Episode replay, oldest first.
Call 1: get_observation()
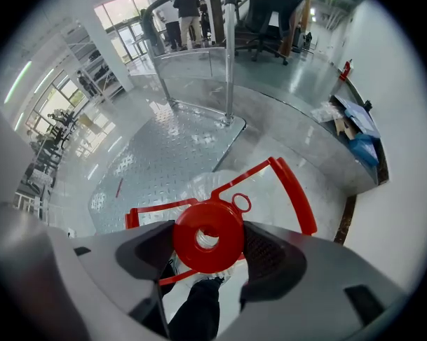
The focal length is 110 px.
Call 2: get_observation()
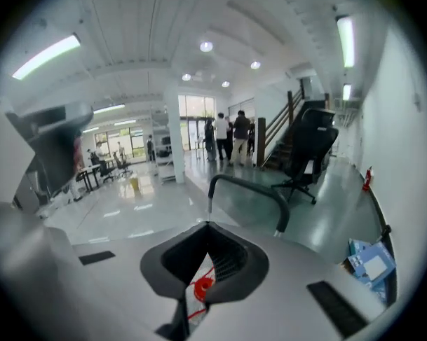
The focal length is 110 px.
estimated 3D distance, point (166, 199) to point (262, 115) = 2.94 meters
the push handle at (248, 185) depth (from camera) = 0.50 meters
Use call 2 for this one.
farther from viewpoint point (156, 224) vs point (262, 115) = Point (262, 115)
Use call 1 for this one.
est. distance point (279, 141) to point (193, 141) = 0.59 meters
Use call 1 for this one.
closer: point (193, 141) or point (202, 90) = Point (193, 141)
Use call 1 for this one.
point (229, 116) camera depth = 0.51 meters
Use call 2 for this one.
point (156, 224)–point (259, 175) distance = 2.05 meters
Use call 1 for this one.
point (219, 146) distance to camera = 0.52 meters
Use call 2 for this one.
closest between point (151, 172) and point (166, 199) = Point (166, 199)
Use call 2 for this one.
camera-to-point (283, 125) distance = 2.92 meters
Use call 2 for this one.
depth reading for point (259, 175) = 2.14 meters
